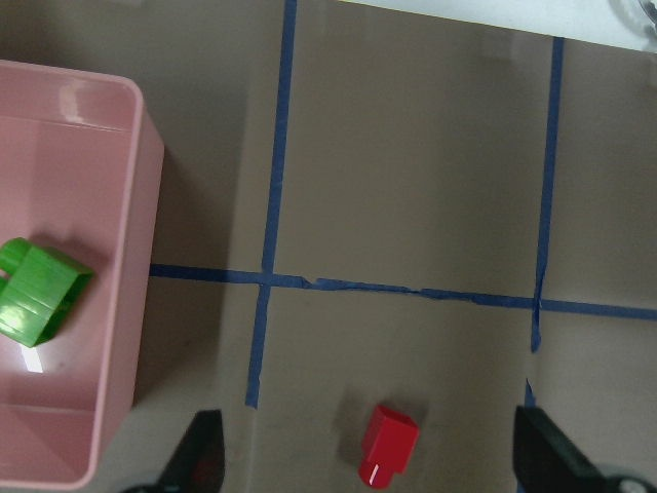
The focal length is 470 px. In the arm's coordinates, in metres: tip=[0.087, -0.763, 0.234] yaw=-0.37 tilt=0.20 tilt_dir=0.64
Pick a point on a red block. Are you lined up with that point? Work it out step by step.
Red block: at (391, 437)
Where the gripper would land: (316, 339)
Error right in the picture ≈ 0.056 m
Error up in the picture ≈ -0.073 m
Picture right, in the arm's axes = (cos(yaw), sin(yaw)) = (cos(-0.37), sin(-0.37)) = (0.932, -0.362)
Picture up, in the arm's axes = (-sin(yaw), cos(yaw)) = (0.362, 0.932)
Move = error right × picture right + error up × picture up = 0.056 × (0.932, -0.362) + (-0.073) × (0.362, 0.932) = (0.026, -0.088) m
New position = tip + move = (0.087, -0.763) + (0.026, -0.088) = (0.113, -0.851) m
Distance to move = √(0.026² + (-0.088)²) = 0.092 m
Lined up (within 0.02 m)? 0.092 ≥ 0.02, so no
